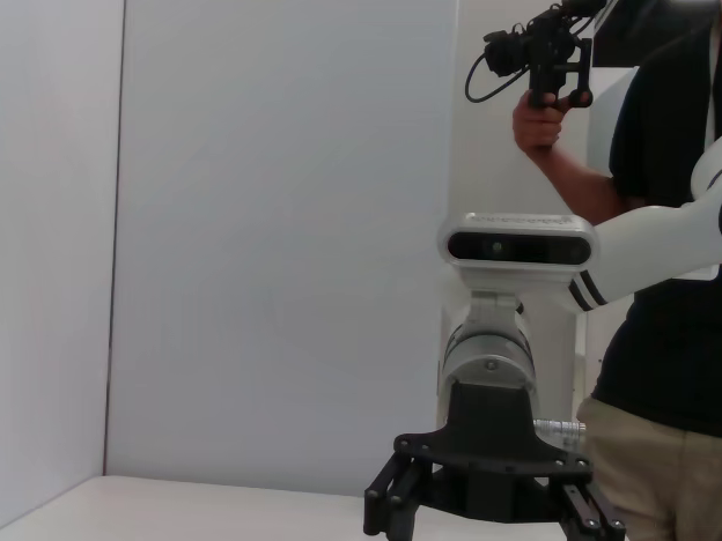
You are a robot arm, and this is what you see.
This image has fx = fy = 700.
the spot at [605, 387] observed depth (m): 1.01
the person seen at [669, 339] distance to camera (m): 0.94
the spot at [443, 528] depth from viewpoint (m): 0.72
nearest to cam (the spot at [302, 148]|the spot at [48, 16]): spot at [48, 16]
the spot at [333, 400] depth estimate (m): 0.83
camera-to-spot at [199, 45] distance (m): 0.85
